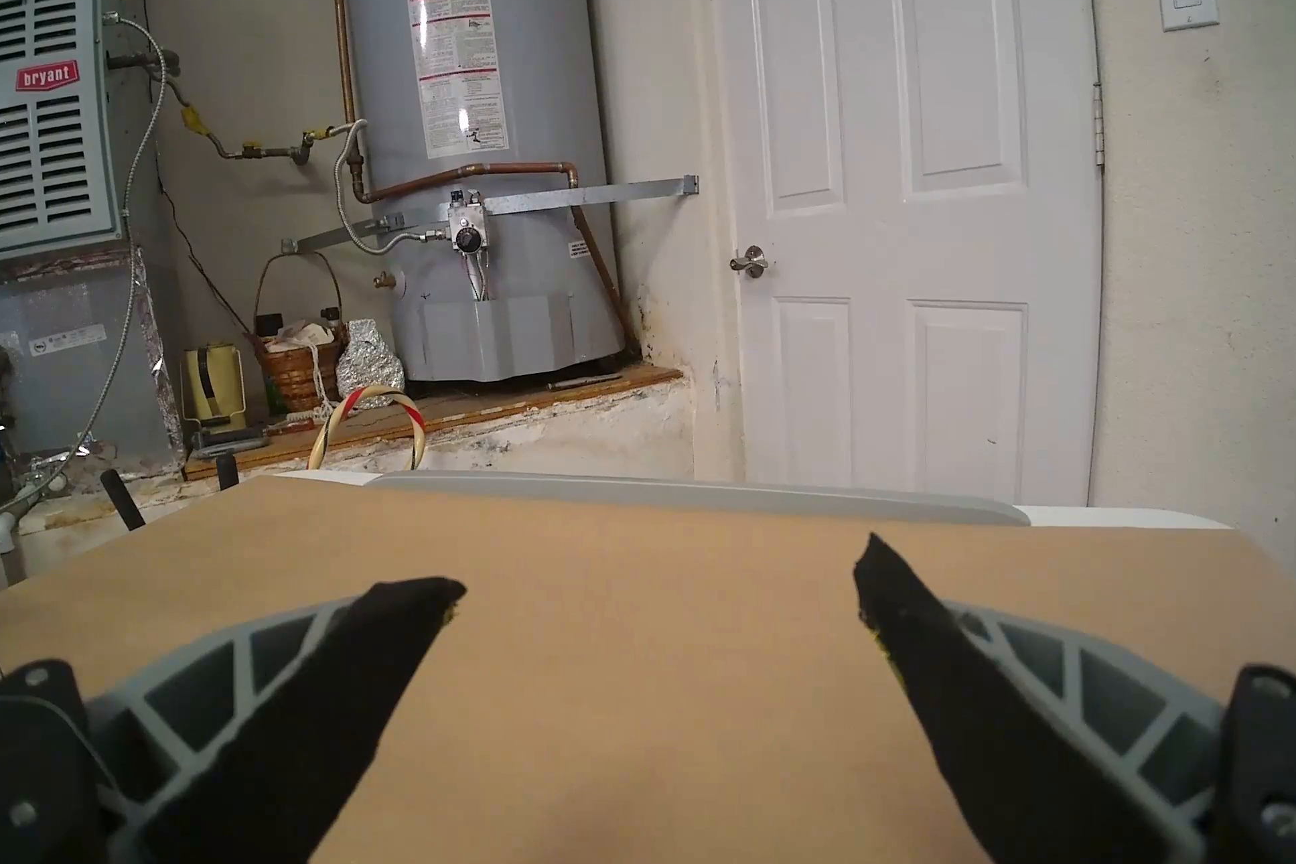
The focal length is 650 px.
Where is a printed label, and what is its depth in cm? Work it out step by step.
Pixel: (456, 57)
Edge pixels: (417, 75), (498, 64)
Apparent size = √((498 − 417)² + (75 − 64)²) = 82 px
Real size ≈ 18.7 cm
Depth = focal length × real size ÷ apparent size = 650 × 18.7 ÷ 82 = 148.2 cm
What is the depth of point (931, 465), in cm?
112.4
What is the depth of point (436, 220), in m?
1.45
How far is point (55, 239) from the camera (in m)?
0.96
